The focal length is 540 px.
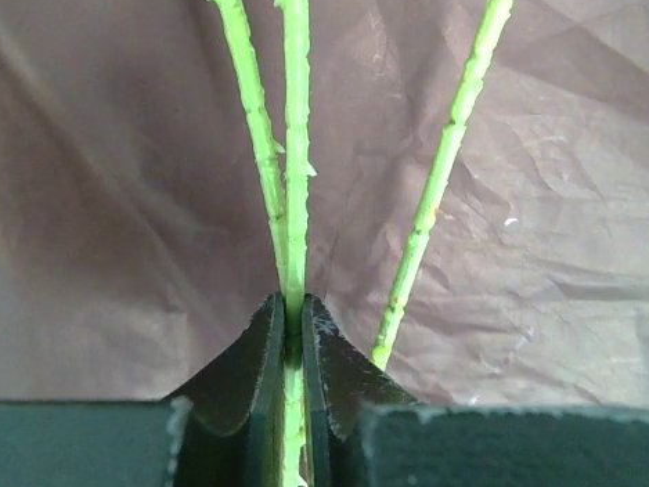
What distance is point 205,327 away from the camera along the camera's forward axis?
0.547ft

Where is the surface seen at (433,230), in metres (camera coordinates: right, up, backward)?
(0.031, 0.004, -0.159)

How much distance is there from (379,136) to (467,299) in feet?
0.193

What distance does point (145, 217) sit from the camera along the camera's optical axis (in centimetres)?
15.1

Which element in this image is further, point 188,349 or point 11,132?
point 188,349

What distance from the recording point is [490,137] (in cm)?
14.9

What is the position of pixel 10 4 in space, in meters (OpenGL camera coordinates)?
(-0.075, 0.057, -0.125)

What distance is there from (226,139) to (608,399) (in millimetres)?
154

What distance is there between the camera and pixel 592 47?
5.54 inches

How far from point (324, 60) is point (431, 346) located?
0.309 feet

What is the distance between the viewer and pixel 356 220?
15.6cm

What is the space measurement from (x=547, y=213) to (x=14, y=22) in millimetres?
150

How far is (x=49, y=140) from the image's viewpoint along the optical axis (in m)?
0.140

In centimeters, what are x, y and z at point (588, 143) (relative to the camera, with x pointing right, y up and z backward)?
(7.2, 2.7, -15.1)

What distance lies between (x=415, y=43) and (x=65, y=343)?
0.441ft

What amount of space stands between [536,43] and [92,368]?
15.9 cm

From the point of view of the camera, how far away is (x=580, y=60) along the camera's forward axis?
0.142 m

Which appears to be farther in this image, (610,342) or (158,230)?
(610,342)

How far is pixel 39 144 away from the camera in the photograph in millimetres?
140

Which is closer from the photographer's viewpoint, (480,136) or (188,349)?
(480,136)

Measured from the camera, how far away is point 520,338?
0.577 feet
